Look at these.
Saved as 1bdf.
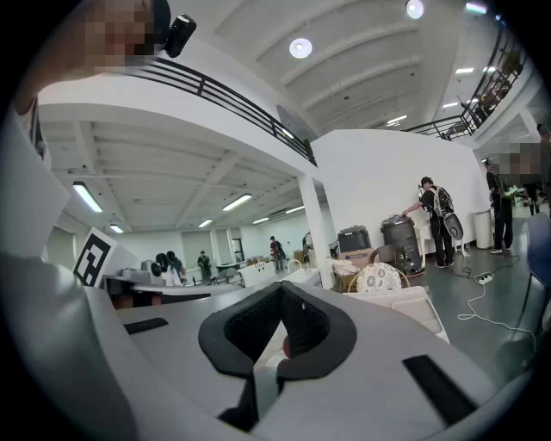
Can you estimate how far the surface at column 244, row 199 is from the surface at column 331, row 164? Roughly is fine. 2.4 m
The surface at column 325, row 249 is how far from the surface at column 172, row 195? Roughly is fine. 3.5 m
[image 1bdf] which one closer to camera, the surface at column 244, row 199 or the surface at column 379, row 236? The surface at column 379, row 236
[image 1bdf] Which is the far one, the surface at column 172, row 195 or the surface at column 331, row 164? The surface at column 331, row 164
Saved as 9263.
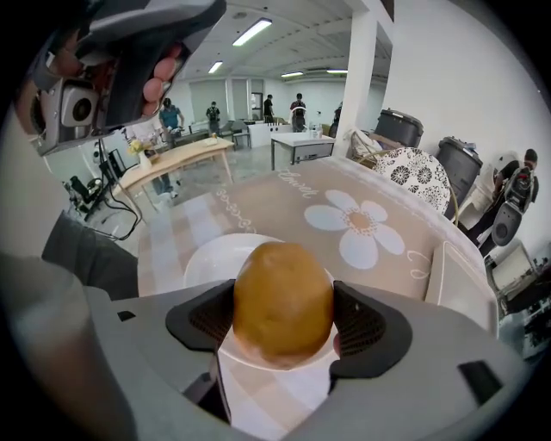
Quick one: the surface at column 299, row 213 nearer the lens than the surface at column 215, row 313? No
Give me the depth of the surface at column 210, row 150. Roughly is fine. 1.1 m
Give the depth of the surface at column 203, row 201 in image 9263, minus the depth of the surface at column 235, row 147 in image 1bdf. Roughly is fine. -1.1 m
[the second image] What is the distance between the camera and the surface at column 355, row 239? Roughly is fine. 0.2 m
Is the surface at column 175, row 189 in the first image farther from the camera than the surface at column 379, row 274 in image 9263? Yes
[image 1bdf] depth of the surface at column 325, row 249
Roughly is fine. 2.3 m
